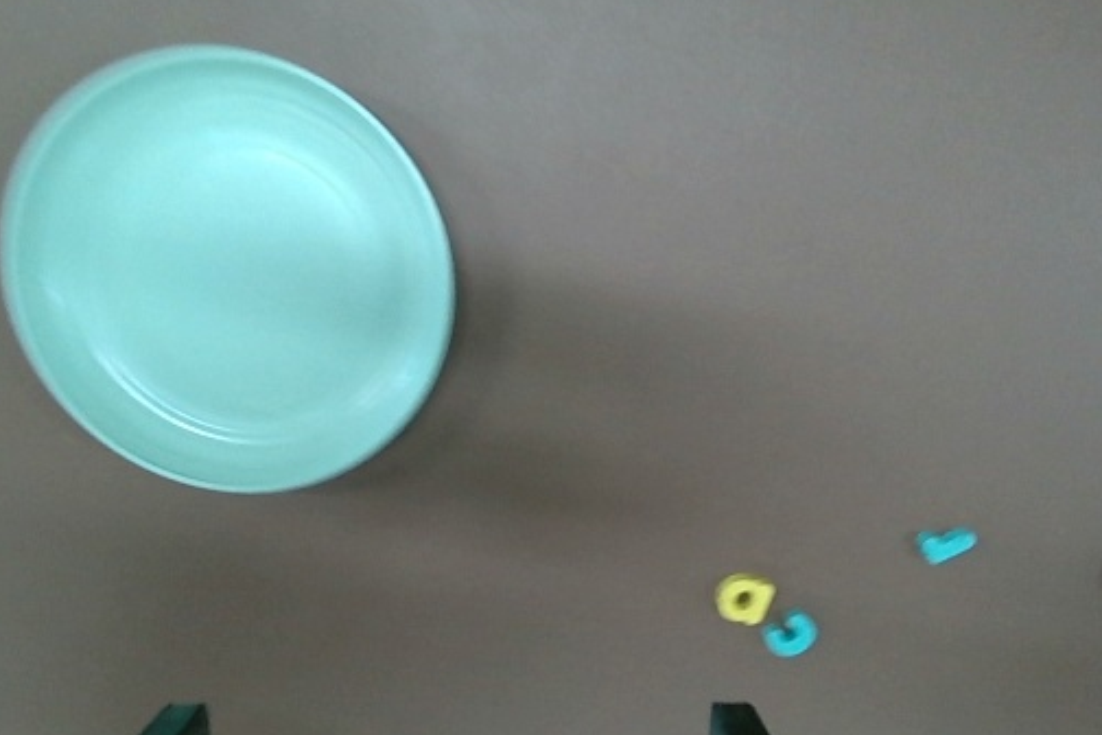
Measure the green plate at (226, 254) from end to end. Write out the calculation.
Actual size: about 20.3 cm
Edges: (57, 101), (393, 437)
Size in the image = sqrt((393 - 57)^2 + (437 - 101)^2) = 475 px
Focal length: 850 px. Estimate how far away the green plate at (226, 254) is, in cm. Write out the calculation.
Depth = focal length * actual size / size in the image = 850 * 20.3 / 475 = 36.3 cm
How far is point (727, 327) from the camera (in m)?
0.413
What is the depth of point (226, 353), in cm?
40.4
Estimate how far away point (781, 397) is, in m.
0.423
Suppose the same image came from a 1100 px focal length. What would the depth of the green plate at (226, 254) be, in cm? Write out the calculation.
Depth = focal length * actual size / size in the image = 1100 * 20.3 / 475 = 47.0 cm
